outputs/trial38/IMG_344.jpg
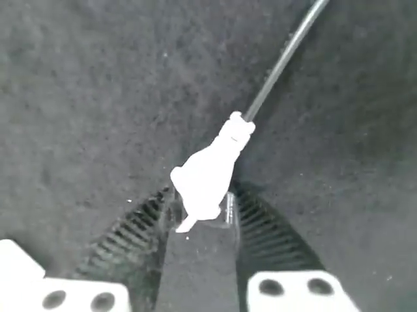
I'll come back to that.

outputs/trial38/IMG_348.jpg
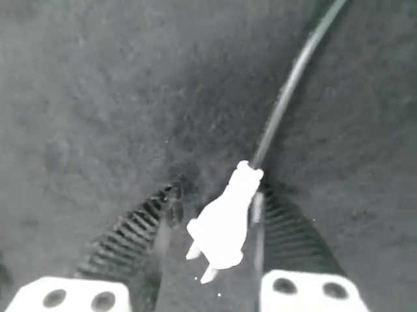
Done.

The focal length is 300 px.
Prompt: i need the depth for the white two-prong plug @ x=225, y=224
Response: 0.110 metres

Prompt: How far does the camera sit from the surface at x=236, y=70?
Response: 0.102 metres

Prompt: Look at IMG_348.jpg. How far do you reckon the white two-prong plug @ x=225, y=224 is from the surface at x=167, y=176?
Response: 0.031 metres

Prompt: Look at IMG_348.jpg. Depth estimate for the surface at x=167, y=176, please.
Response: 0.123 metres

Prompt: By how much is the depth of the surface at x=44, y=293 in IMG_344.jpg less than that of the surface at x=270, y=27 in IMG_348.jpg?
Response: 0.022 metres

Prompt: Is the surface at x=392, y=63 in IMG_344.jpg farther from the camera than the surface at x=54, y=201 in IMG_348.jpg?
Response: no

